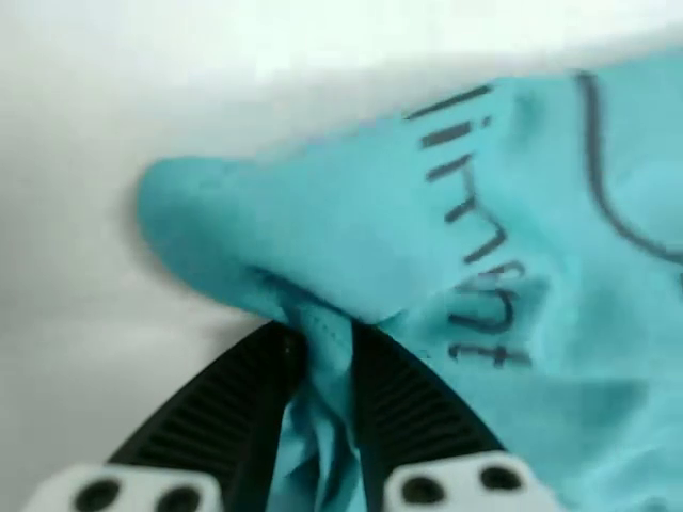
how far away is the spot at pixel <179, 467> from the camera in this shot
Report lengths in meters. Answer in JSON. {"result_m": 0.080}
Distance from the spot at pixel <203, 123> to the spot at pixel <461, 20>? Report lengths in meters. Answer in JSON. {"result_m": 0.052}
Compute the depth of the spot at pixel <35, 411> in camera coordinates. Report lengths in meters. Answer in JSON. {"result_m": 0.124}
